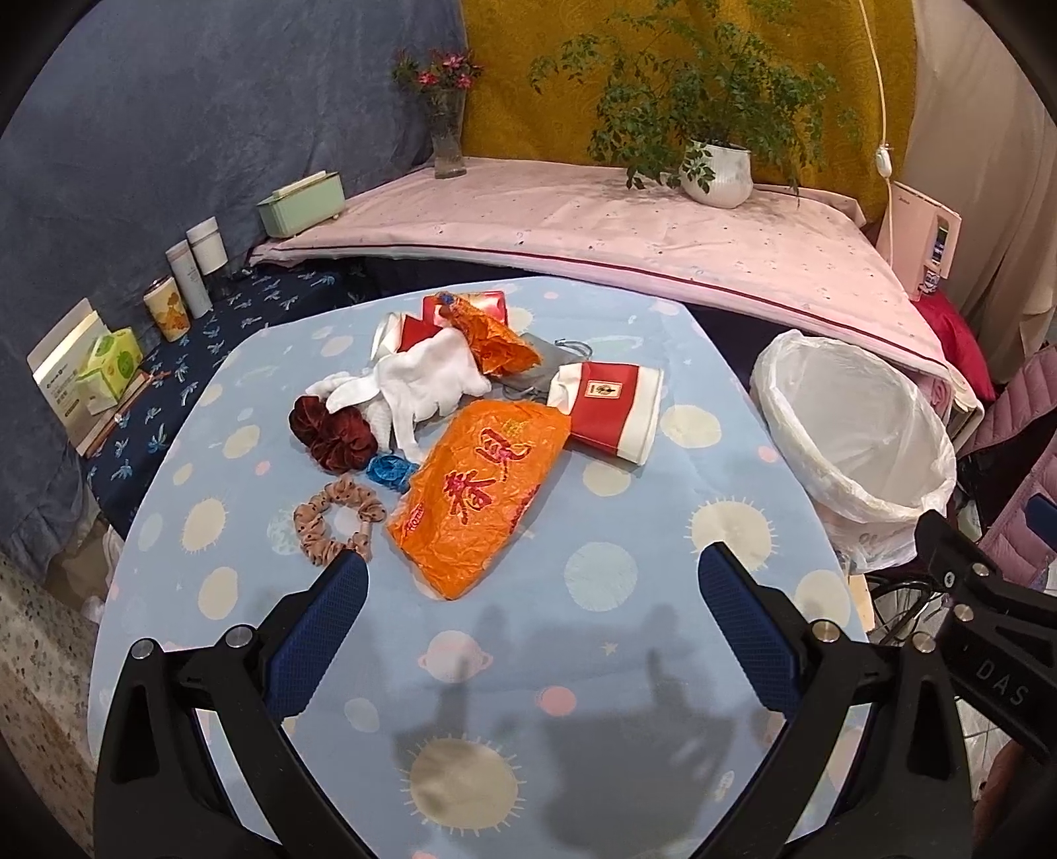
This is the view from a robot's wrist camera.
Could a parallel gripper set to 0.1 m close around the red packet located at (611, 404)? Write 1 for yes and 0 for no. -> 1
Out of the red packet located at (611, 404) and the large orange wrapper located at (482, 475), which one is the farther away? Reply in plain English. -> The red packet lies farther out.
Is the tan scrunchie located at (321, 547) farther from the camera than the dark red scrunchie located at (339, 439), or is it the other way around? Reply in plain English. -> The dark red scrunchie lies farther out.
